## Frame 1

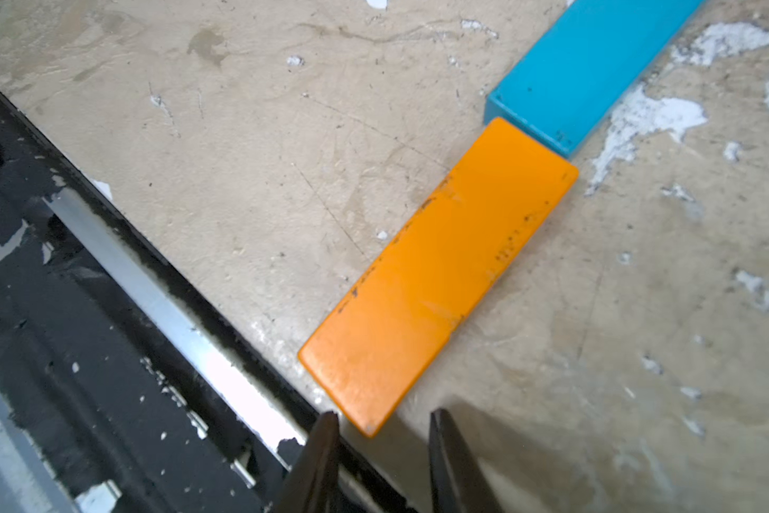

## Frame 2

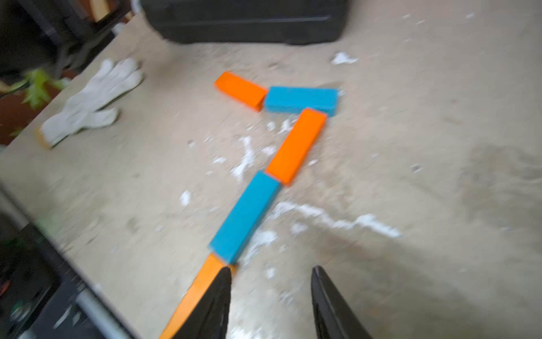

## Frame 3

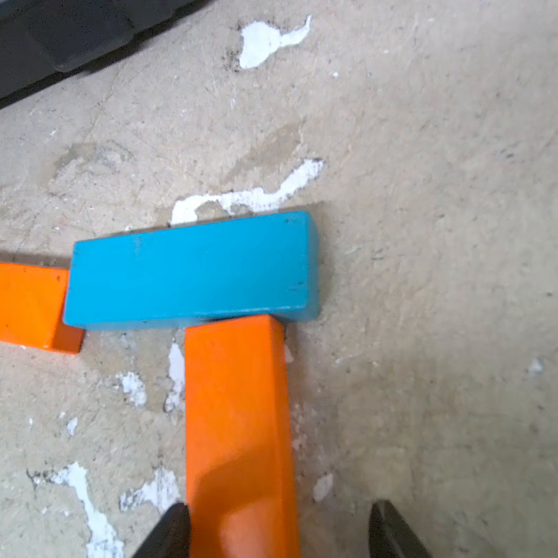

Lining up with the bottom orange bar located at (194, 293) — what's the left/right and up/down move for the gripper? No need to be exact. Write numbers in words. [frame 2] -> Seven centimetres left; nine centimetres down.
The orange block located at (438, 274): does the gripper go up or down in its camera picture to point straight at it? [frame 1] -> Up.
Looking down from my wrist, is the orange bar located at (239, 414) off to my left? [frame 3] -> Yes.
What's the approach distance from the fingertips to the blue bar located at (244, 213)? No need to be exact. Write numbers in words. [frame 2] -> Nine centimetres.
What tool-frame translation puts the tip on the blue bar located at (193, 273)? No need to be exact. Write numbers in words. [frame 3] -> Three centimetres left; five centimetres up; five centimetres forward.
